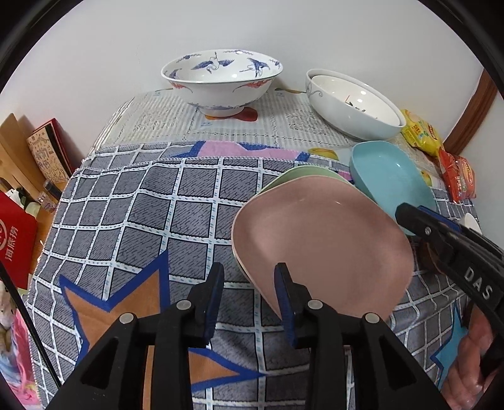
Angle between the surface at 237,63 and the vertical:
19°
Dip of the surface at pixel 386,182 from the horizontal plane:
9°
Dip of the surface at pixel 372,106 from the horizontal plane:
59°
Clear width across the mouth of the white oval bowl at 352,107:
19 cm
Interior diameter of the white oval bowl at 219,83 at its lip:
17 cm
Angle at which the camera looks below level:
55°
